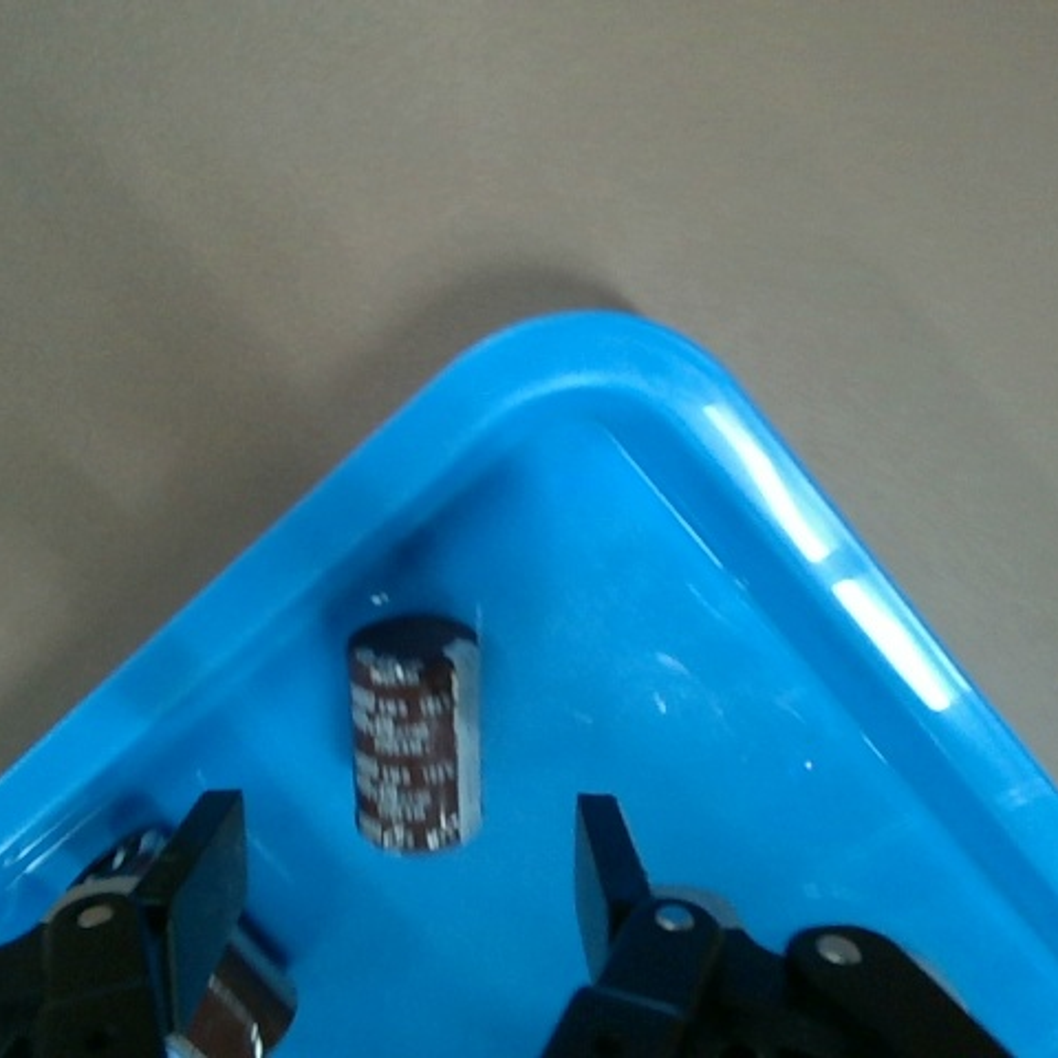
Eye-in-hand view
the dark brown cylindrical capacitor at (413, 662) depth (from camera): 17 cm
object length the dark brown cylindrical capacitor at (413, 662): 5 cm
